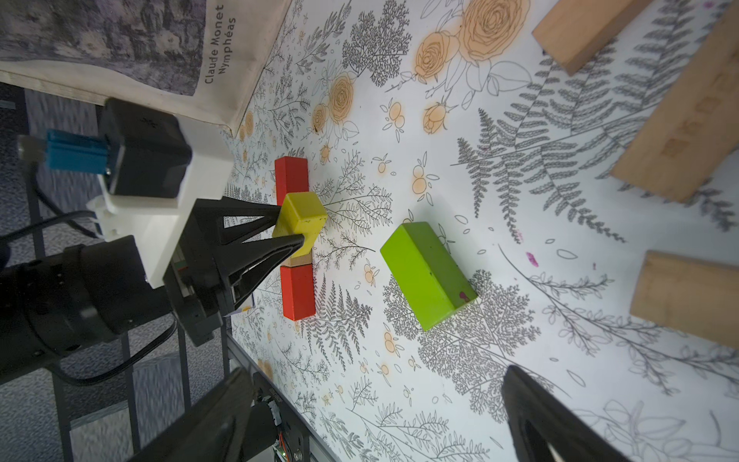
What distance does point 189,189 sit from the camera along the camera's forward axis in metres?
0.129

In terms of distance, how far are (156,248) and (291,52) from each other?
0.923 ft

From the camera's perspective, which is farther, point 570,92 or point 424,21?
point 424,21

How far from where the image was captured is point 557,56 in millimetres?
118

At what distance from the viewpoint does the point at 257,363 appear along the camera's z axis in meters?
0.496

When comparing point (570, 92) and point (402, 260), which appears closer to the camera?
point (570, 92)

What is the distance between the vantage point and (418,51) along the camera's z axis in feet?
0.621

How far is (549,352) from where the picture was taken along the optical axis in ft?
0.463

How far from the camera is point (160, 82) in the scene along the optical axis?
0.337 m

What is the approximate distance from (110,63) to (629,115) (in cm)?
45.2

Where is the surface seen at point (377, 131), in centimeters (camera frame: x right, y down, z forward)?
(0.4, -8.1, 22.4)

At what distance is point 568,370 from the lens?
0.444 feet

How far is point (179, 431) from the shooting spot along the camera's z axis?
2.54 inches

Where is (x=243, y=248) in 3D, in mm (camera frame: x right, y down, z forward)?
(-100, 11, 199)

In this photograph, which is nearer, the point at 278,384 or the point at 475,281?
the point at 475,281

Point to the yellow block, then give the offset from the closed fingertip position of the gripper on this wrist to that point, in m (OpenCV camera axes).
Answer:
(304, 214), offset (-0.061, -0.066, 0.135)

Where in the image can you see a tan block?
(299, 262)

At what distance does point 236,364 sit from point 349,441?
1.437ft

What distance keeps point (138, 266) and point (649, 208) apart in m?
0.277
